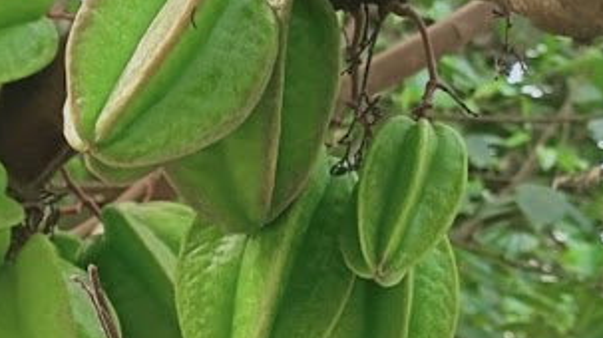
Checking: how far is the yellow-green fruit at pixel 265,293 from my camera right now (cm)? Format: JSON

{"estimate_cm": 87.0}

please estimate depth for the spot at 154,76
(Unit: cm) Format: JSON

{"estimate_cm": 82.6}

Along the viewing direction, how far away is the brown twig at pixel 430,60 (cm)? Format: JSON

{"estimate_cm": 88.1}

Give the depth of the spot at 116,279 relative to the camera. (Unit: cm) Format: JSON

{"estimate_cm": 95.2}

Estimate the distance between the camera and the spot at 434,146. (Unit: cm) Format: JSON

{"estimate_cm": 88.8}

